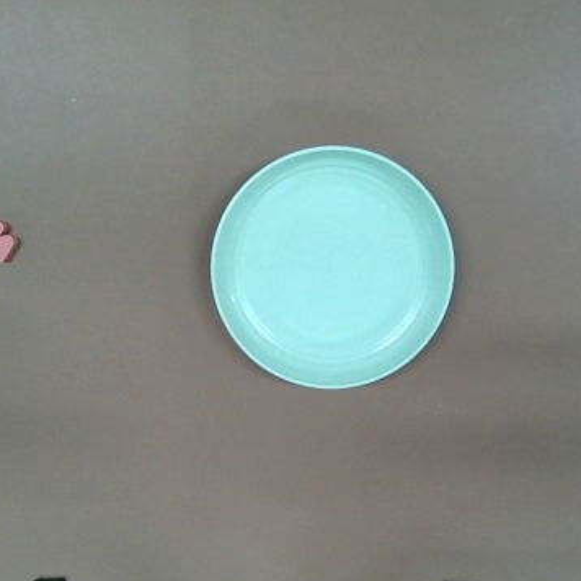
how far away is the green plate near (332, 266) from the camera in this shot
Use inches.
21.0 inches or so.

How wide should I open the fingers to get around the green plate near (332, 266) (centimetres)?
About 19.9 centimetres, judging by the image.

